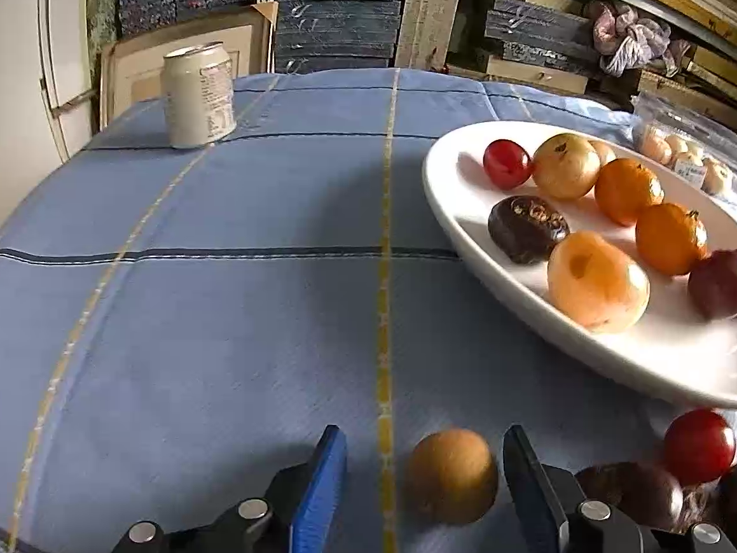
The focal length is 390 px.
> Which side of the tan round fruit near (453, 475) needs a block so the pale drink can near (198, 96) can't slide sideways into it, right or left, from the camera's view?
left
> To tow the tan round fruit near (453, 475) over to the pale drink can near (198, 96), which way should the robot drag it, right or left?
left
